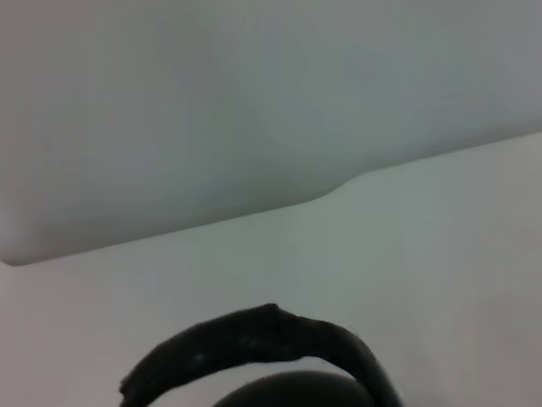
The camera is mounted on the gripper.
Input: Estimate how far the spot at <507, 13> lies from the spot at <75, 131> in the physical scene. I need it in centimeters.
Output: 37.0 cm
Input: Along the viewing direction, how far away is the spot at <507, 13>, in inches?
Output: 16.8 in
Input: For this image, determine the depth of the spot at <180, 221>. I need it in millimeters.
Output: 586 mm
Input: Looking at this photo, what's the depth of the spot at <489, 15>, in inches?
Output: 16.9 in
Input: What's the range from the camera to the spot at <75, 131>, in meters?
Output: 0.524 m
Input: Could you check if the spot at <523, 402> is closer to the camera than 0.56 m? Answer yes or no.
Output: yes
